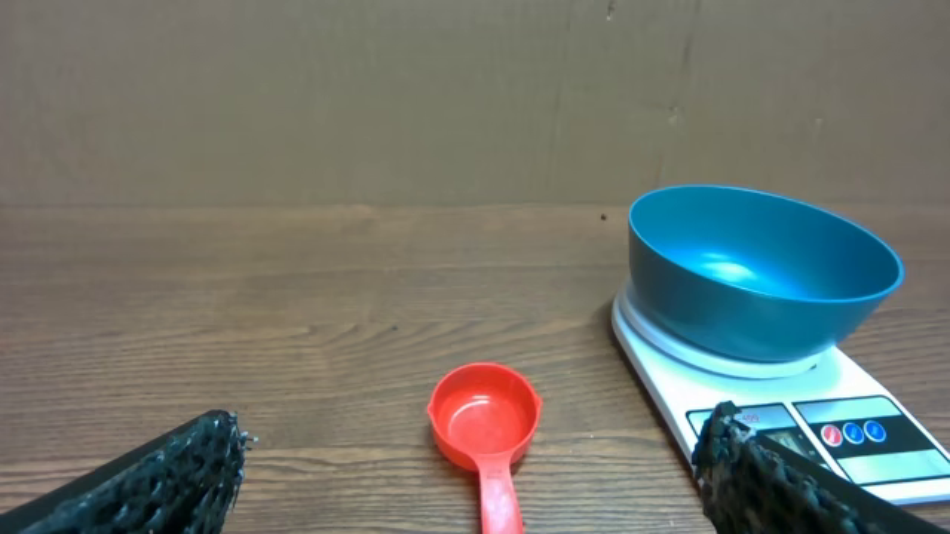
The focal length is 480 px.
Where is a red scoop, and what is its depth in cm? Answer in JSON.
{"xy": [486, 423], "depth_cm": 30.3}
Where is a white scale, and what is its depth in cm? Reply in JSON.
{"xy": [809, 427], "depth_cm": 29.1}
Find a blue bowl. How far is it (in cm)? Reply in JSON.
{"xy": [765, 270], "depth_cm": 39.3}
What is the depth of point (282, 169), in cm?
57.7
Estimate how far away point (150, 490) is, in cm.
7.0
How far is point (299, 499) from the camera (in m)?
0.263
